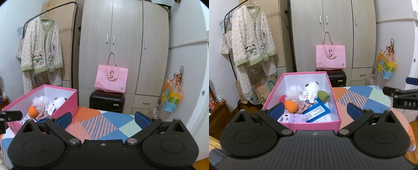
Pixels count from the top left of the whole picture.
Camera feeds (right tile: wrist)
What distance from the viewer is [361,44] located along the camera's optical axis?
3.429 ft

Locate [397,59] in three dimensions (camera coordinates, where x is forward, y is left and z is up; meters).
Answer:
(0.680, -0.807, 0.212)

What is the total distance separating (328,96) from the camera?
1.246 feet

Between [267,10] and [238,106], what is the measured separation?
4.819ft

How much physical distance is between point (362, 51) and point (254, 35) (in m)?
1.257

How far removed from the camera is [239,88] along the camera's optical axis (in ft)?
3.548

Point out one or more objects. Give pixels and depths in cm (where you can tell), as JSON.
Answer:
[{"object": "fleece robe", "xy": [253, 43], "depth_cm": 75.1}, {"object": "floral cloth", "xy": [303, 106], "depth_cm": 33.1}, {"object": "white panda plush", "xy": [312, 86], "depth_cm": 41.1}, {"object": "black suitcase", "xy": [337, 78], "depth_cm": 98.5}, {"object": "white mesh puff", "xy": [293, 91]}, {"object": "orange sponge", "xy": [290, 106], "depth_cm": 31.2}]

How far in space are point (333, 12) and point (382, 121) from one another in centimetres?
114.6

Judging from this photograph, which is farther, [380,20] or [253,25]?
[380,20]

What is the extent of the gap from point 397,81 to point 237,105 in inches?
83.25

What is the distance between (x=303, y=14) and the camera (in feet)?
2.905

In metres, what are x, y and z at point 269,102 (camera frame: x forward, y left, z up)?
(0.278, 0.142, -0.069)

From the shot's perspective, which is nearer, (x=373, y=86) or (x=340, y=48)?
(x=373, y=86)

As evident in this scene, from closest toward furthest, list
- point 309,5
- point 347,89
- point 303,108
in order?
point 303,108, point 347,89, point 309,5

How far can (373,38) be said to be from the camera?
1008mm

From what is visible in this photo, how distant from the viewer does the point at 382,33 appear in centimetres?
87.8

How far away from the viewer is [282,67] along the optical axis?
1272 millimetres

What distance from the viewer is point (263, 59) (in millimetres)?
942
